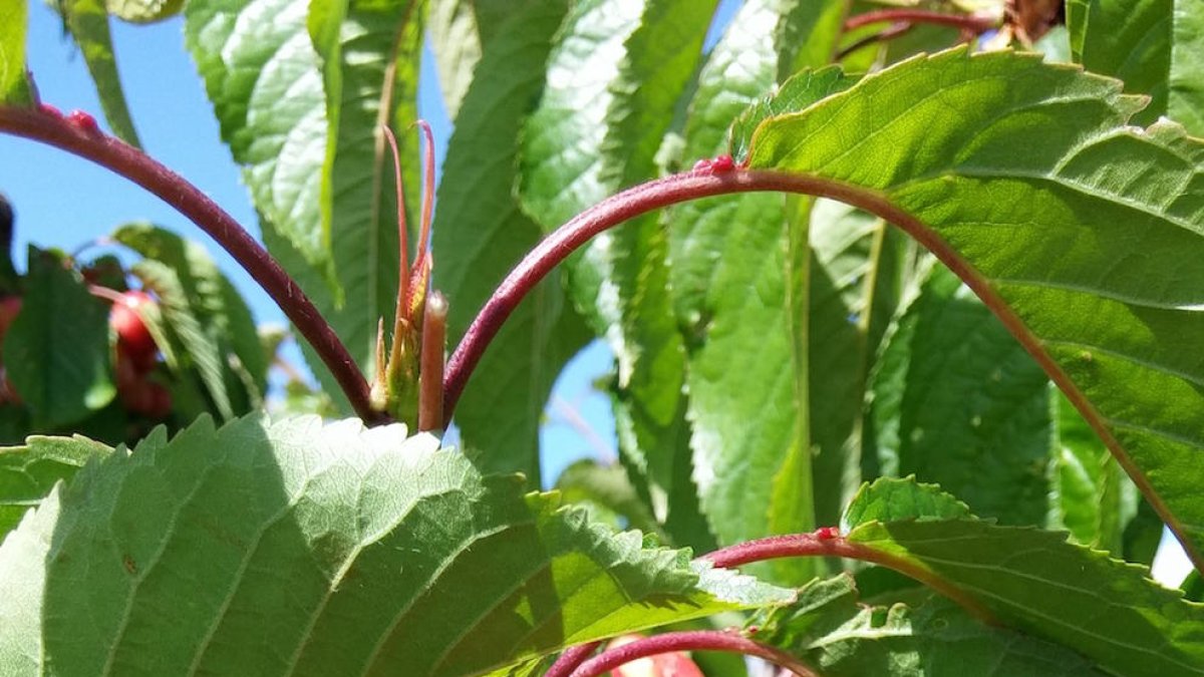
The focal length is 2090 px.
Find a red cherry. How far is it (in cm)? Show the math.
Pixel: (133, 330)
Opposite edges: (125, 292), (143, 372)
Size in pixels = √((143 − 125)² + (372 − 292)²) = 82 px
Physical size ≈ 2.4 cm
Depth = focal length × physical size / size in pixels = 2090 × 2.4 / 82 = 61.2 cm
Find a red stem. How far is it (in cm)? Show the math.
Pixel: (838, 551)
Opposite edges: (698, 558), (994, 618)
Size in pixels = √((994 − 698)² + (618 − 558)²) = 302 px
Physical size ≈ 3.5 cm
Depth = focal length × physical size / size in pixels = 2090 × 3.5 / 302 = 24.2 cm
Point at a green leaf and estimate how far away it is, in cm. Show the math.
Pixel: (904, 636)
Opposite edges: (758, 619), (1097, 672)
Size in pixels = √((1097 − 758)² + (672 − 619)²) = 343 px
Physical size ≈ 4.0 cm
Depth = focal length × physical size / size in pixels = 2090 × 4.0 / 343 = 24.4 cm
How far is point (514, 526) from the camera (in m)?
0.210
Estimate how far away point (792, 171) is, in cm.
24.3
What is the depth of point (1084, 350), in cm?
24.4
